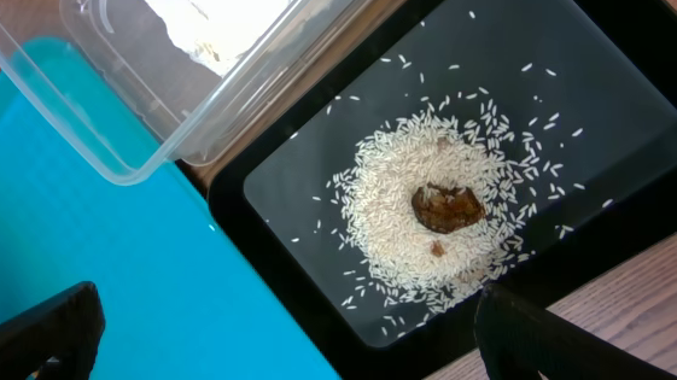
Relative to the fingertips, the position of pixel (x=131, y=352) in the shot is lower.
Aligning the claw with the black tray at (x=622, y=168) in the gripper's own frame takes 20.4 cm to the right and 3.1 cm down.
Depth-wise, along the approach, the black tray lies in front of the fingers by 14.4 cm.
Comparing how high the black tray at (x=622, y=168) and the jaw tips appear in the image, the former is higher.
